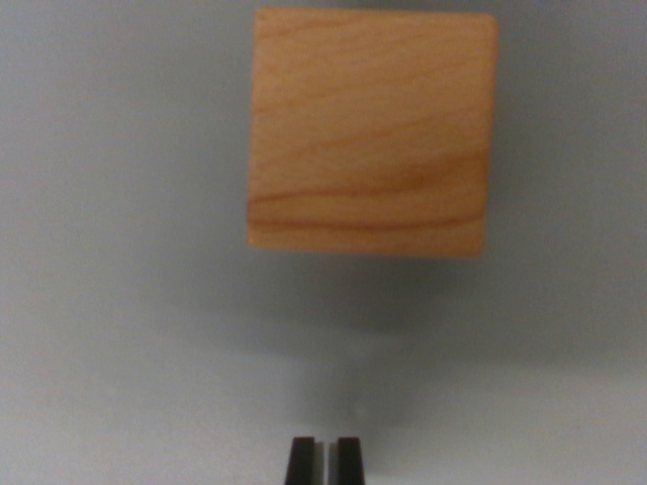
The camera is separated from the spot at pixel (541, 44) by 6.0 inches.
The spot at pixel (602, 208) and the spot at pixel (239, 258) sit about 3.6 inches from each other.
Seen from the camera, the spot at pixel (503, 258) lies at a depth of 6.1 inches.
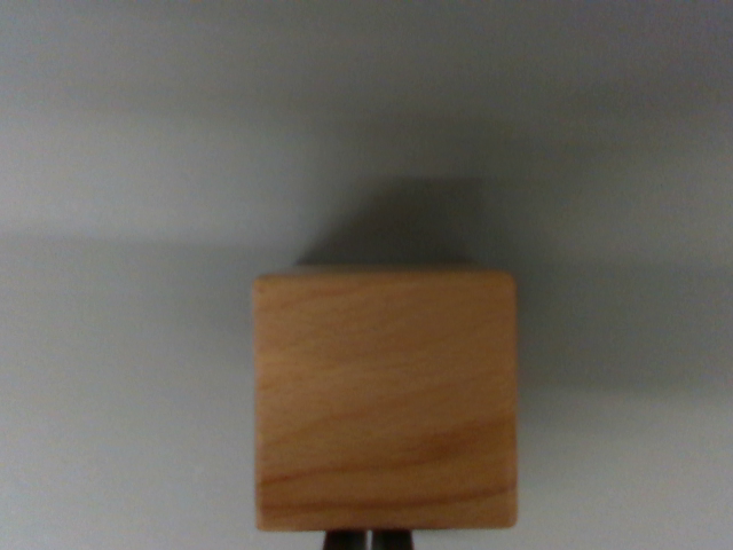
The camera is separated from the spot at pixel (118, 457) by 6.3 inches.
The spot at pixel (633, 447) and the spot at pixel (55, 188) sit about 5.5 inches from each other.
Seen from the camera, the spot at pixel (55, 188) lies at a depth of 6.1 inches.
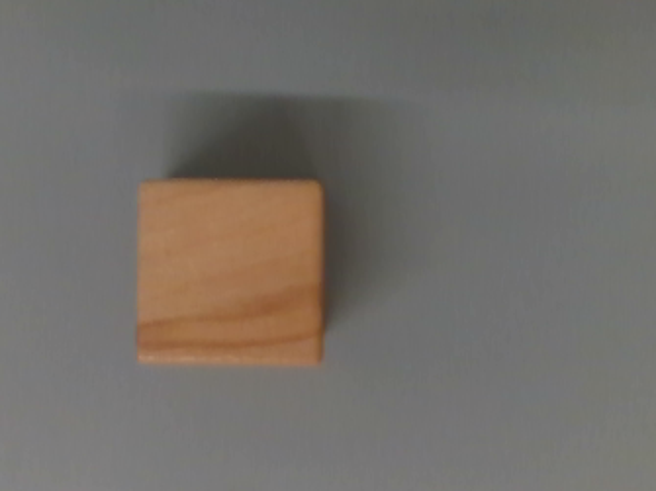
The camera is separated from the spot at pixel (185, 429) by 12.7 inches.
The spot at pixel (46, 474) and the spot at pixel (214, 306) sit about 3.3 inches from each other.
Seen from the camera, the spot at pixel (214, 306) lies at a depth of 10.9 inches.
